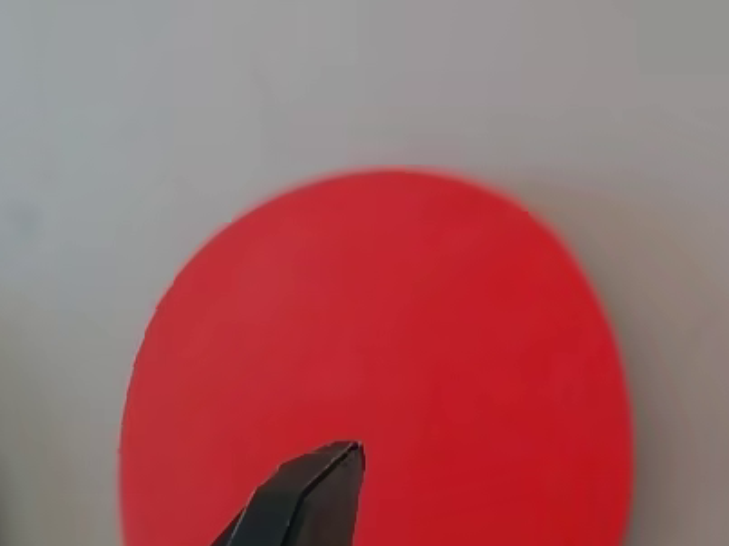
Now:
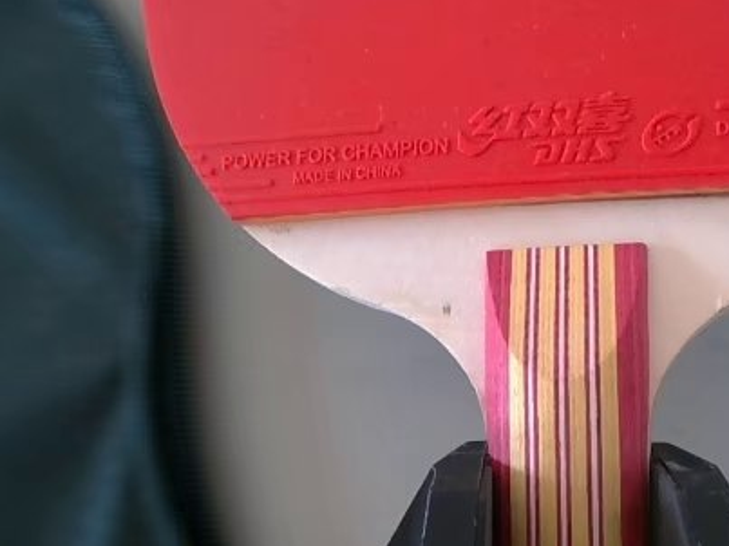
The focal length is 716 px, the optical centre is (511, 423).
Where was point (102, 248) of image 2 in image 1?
out of view
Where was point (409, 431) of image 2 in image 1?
out of view
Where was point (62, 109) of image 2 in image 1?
out of view
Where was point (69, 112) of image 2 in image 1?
out of view
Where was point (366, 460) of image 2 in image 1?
out of view
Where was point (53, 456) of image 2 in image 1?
out of view
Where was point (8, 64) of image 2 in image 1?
out of view
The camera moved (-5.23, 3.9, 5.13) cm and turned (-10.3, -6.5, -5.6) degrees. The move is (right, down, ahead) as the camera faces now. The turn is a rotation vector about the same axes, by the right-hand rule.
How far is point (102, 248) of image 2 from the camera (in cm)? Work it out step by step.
Same point in image 1: out of view, so can't triangulate
Depth ~ 18.3 cm
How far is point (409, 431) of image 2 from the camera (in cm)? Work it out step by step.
Same point in image 1: out of view, so can't triangulate
Depth ~ 16.3 cm
